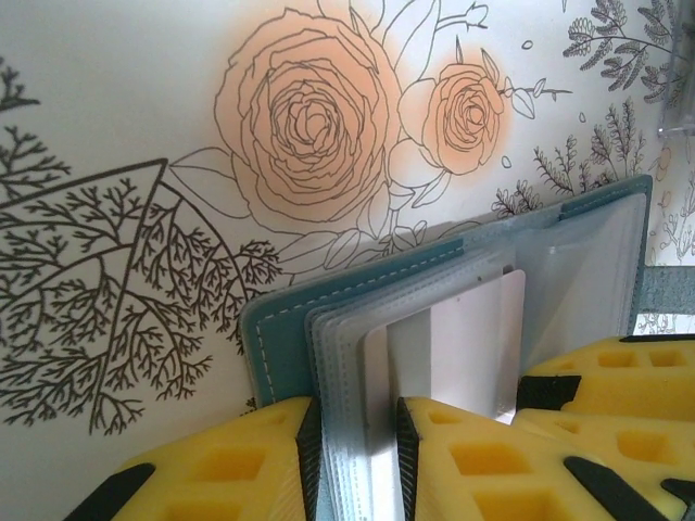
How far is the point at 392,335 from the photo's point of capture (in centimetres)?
8.8

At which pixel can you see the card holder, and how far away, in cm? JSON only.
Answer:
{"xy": [277, 337], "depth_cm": 8.5}

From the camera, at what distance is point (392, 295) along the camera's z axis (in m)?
0.09

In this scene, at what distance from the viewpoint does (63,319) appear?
0.214 ft

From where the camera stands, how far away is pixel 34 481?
0.07m

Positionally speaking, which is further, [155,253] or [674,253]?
[674,253]

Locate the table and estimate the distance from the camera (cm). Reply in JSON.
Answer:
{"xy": [98, 87], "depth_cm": 6.1}

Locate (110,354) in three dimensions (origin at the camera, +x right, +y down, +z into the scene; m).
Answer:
(-0.040, 0.016, 0.070)

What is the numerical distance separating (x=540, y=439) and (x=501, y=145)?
7.5 centimetres

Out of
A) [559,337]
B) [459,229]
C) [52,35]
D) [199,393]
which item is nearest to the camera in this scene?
[52,35]

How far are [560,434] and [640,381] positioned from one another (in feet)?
0.10

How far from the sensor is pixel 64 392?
0.07 metres

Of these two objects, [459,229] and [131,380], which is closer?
[131,380]

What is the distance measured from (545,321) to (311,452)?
84mm

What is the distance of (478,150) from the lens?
0.11 metres

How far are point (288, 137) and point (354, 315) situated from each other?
0.119ft

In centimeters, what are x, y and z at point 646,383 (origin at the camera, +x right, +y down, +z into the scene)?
(7.8, 3.2, 11.0)

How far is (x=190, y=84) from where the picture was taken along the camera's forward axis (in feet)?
0.22

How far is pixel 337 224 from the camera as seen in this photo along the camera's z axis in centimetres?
8.9
